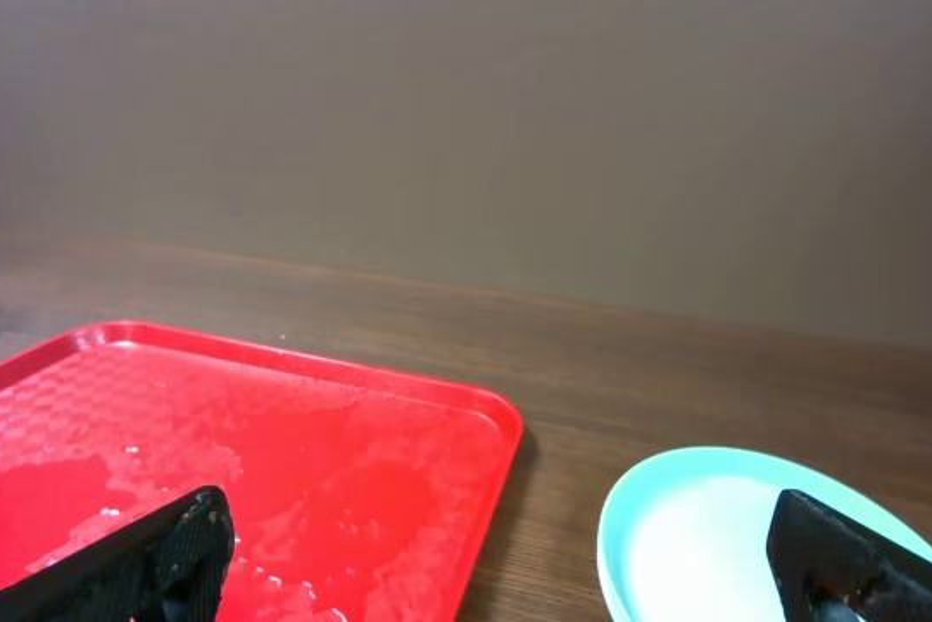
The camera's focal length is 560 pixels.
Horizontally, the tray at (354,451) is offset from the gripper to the left.
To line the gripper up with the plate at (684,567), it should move 100 mm to the right and 184 mm down.
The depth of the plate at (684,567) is 305 mm.
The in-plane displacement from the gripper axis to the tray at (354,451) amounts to 100 mm to the left and 174 mm down.
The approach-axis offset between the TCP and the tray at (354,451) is 232 mm.
